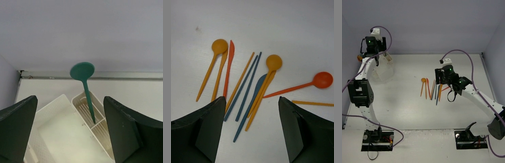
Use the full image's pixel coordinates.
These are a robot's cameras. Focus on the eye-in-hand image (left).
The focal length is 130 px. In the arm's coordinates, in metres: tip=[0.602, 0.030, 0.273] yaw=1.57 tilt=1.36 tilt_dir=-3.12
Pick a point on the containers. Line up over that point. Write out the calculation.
Containers: at (56, 129)
Where the gripper would land: (81, 130)
Offset right in the image ≈ -0.069 m
Offset up in the image ≈ 0.003 m
Image right, in the arm's axes = (cos(yaw), sin(yaw)) = (cos(1.57), sin(1.57)) = (0.001, 1.000)
Image up, in the arm's axes = (-sin(yaw), cos(yaw)) = (-1.000, 0.001)
Move = offset right × image right + offset up × image up = -0.069 × (0.001, 1.000) + 0.003 × (-1.000, 0.001) = (-0.003, -0.069) m
Target = tip + move = (0.602, 0.030) + (-0.003, -0.069) = (0.599, -0.039) m
Distance to move = √((-0.003)² + (-0.069)²) = 0.069 m
Lined up before moving (within 0.02 m)? 0.069 ≥ 0.02, so no
